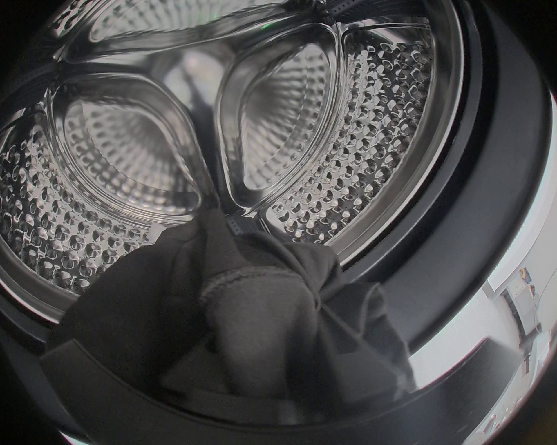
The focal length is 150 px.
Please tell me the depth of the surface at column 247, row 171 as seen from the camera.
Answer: ~26.8 cm
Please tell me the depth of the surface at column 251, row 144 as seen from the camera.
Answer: ~23.5 cm
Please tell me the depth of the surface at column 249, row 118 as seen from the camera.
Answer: ~20.0 cm
